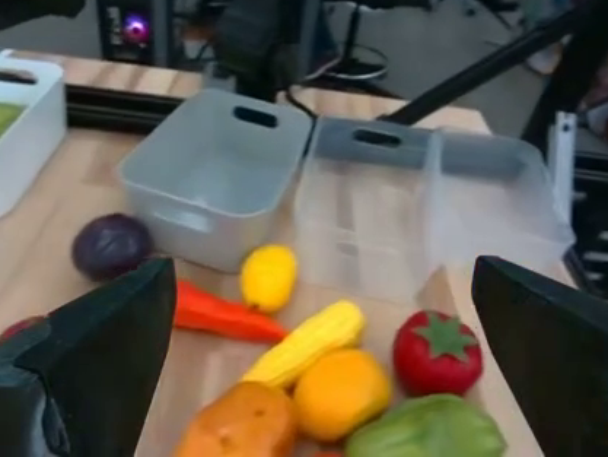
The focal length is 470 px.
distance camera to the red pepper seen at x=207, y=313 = 38.0 cm
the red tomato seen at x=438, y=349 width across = 6.2 cm
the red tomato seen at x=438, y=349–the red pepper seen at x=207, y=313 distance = 17.7 cm
